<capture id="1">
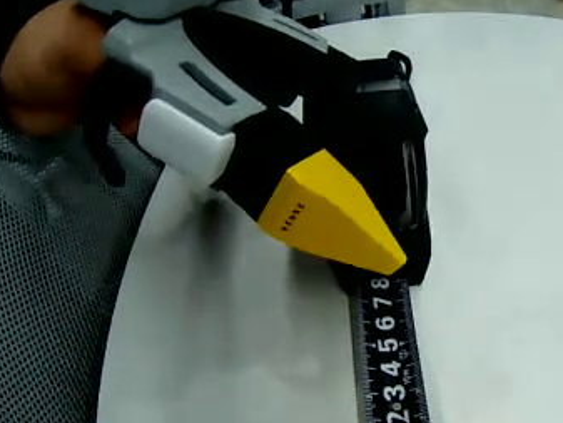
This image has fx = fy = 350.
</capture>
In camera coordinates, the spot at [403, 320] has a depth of 5.1 inches.
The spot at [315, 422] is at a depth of 4.8 inches.
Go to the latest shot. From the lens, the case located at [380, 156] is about 4.7 inches away.
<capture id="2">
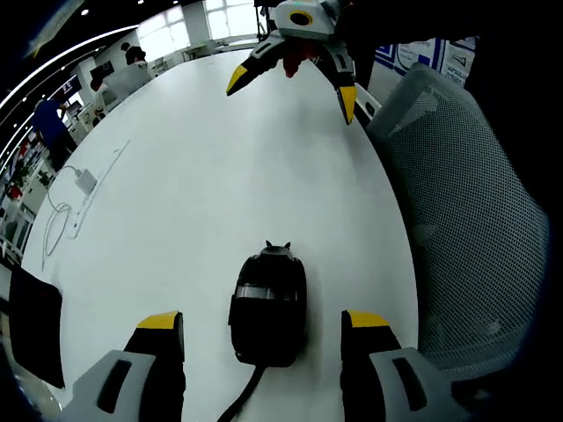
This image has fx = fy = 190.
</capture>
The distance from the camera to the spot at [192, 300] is 6.9 inches.
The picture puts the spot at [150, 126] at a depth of 15.5 inches.
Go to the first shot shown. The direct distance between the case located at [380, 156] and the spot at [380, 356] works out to 2.9 inches.
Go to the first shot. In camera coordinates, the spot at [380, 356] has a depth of 4.8 inches.
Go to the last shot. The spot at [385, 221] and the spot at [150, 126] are 23.1 inches apart.
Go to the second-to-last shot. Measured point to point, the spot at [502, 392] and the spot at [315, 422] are 3.0 inches apart.
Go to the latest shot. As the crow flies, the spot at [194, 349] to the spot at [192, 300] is 2.1 inches.
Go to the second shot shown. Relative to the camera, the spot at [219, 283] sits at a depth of 7.3 inches.
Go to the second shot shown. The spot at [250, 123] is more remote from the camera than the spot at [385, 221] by 4.8 inches.
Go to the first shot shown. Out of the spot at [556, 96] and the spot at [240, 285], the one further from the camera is the spot at [556, 96].
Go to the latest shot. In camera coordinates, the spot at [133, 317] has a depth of 6.4 inches.
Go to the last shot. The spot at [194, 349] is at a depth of 5.9 inches.
